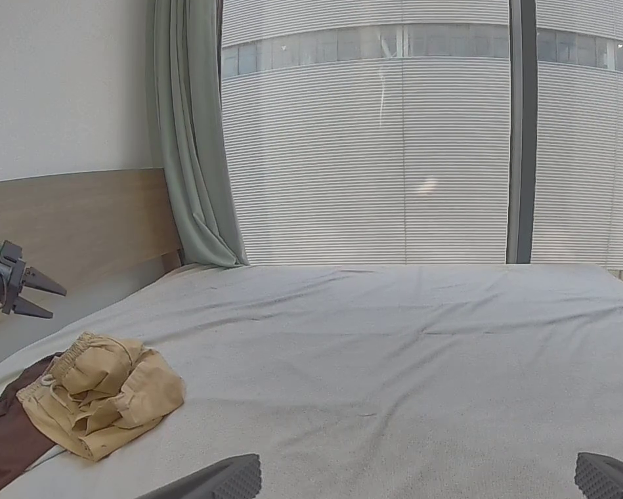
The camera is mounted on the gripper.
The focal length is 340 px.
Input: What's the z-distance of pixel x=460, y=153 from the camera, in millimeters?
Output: 1399 mm
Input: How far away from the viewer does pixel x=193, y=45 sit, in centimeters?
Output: 145.2 cm
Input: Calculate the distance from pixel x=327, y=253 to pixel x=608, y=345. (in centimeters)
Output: 128.2 cm
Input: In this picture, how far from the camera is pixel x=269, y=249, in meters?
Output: 1.757 m
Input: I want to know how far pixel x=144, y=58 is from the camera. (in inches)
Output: 61.0 in
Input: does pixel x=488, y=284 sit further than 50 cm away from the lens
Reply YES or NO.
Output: YES
